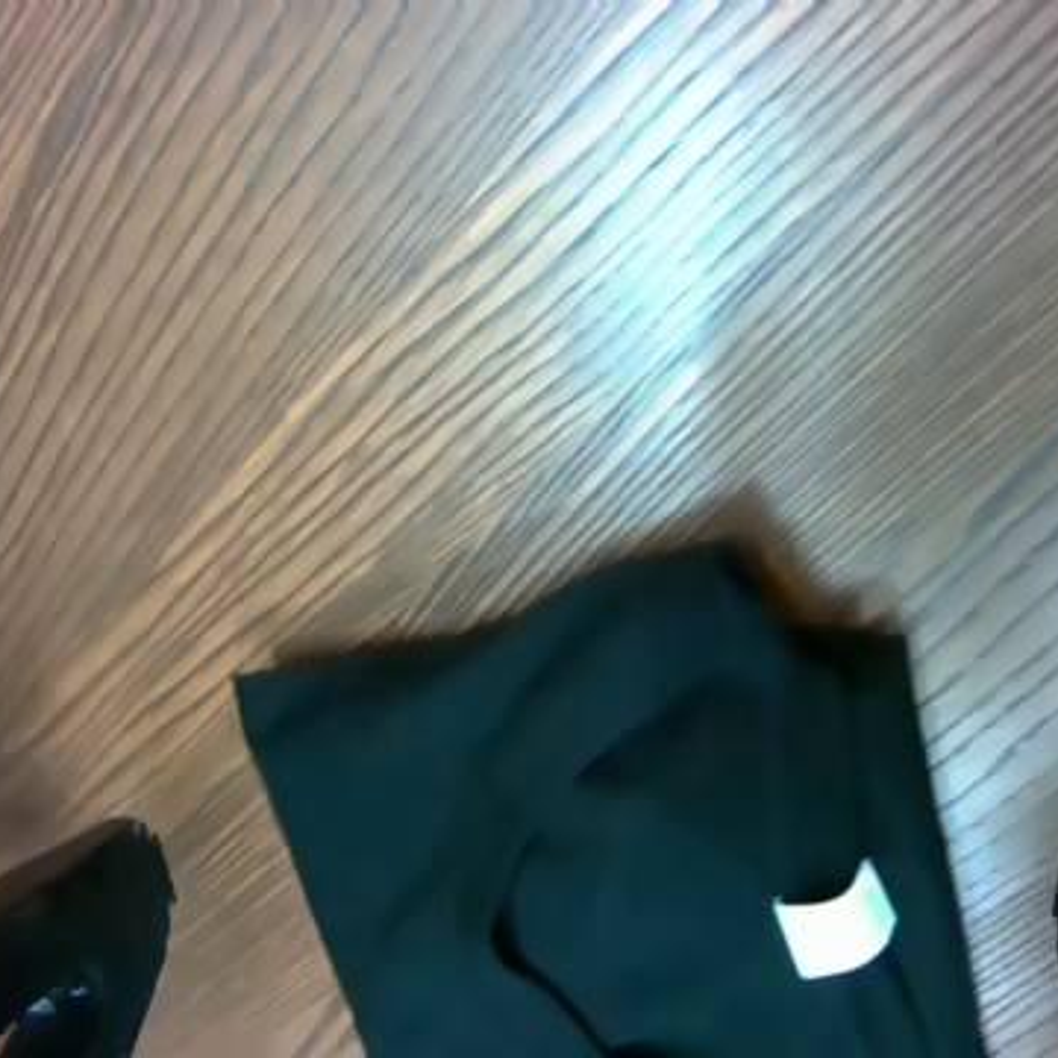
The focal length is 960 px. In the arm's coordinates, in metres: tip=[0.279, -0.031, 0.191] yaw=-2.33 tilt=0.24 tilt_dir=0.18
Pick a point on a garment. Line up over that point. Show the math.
Garment: at (595, 824)
Where the gripper would land: (746, 454)
Offset right in the picture ~ -0.041 m
Offset up in the picture ~ -0.116 m
Picture right, in the arm's axes = (cos(yaw), sin(yaw)) = (cos(-2.33), sin(-2.33)) = (-0.688, -0.725)
Picture up, in the arm's axes = (-sin(yaw), cos(yaw)) = (0.725, -0.688)
Move = offset right * picture right + offset up * picture up = -0.041 * (-0.688, -0.725) + (-0.116) * (0.725, -0.688) = (-0.056, 0.110) m
Target = tip + move = (0.279, -0.031) + (-0.056, 0.110) = (0.223, 0.079) m
Distance to move = sqrt((-0.056)**2 + 0.110**2) = 0.123 m
Already lined up (within 0.02 m)? 0.123 >= 0.02, so no
